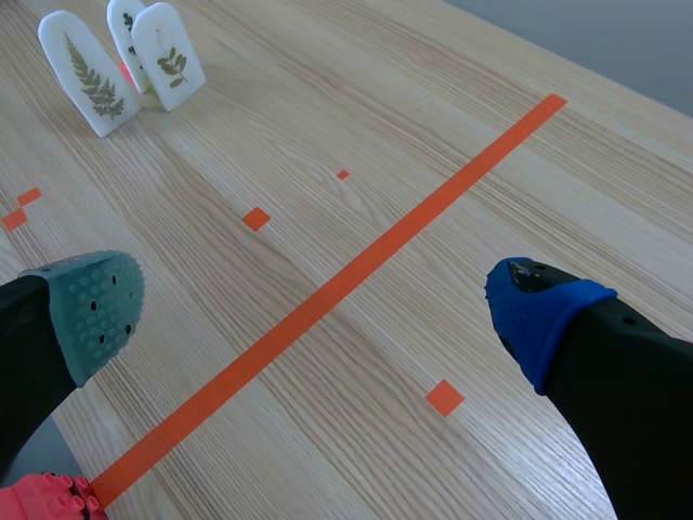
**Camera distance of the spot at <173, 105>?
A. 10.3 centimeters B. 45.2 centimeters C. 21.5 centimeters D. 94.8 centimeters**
B. 45.2 centimeters

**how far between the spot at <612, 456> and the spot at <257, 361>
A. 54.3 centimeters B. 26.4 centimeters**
B. 26.4 centimeters

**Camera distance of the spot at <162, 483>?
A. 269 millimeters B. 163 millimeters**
A. 269 millimeters

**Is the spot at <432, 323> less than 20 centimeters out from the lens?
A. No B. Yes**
A. No

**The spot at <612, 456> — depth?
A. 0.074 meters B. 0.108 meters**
A. 0.074 meters

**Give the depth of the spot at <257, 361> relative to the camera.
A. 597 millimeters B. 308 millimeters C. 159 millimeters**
B. 308 millimeters

